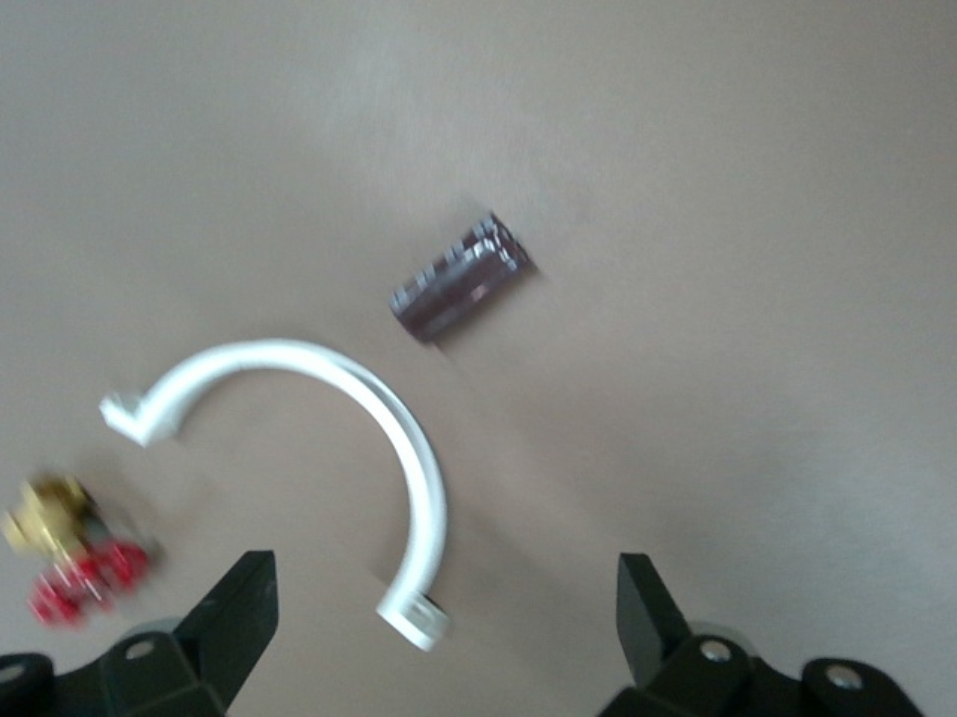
Question: If you cropped rows off the top of the photo one at a time, which of the white curved clip or the dark brown electrolytic capacitor would disappear first?
Answer: the dark brown electrolytic capacitor

Question: If a level laser beam moves downward across the image from its top, which of the dark brown electrolytic capacitor or the white curved clip does it cross first?
Answer: the dark brown electrolytic capacitor

Question: Imagine a barrier running down the right edge of the frame. Which would be nearer to it sideways, the white curved clip or the dark brown electrolytic capacitor?
Answer: the dark brown electrolytic capacitor

Question: In a Ken Burns effect going from the white curved clip to the dark brown electrolytic capacitor, does the view drift left or right?
Answer: right

